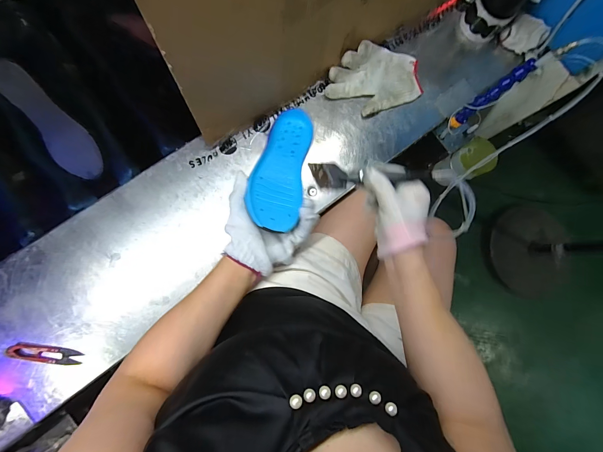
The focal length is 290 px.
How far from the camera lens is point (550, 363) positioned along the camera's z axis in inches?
47.68

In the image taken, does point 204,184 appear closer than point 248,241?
No

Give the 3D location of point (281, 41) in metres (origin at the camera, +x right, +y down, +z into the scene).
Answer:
(-0.025, -0.240, 0.376)

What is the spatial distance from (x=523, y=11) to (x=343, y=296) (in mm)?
632

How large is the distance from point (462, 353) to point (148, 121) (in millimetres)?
620

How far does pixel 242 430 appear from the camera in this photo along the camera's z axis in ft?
0.677

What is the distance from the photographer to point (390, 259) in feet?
1.162

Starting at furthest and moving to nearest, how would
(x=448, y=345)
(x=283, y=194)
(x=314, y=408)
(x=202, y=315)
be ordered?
(x=283, y=194), (x=202, y=315), (x=448, y=345), (x=314, y=408)

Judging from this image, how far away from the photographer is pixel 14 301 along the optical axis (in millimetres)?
470

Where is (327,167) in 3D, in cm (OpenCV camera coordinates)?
(3.2, -7.4, 36.5)

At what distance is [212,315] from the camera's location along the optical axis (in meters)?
0.378

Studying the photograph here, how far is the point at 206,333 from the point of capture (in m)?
0.367

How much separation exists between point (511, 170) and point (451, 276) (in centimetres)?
81.5

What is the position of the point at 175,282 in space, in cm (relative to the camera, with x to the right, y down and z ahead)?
(-21.4, 9.7, 49.5)

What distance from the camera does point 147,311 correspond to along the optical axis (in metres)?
0.486

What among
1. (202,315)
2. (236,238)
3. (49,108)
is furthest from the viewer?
(49,108)

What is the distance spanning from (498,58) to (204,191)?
65.4cm

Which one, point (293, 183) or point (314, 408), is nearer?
point (314, 408)

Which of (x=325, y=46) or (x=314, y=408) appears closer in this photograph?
(x=314, y=408)

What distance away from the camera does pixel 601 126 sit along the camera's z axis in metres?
1.186

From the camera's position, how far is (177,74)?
33.4 centimetres

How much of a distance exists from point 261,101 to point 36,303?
489mm

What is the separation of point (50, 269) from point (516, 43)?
0.950m
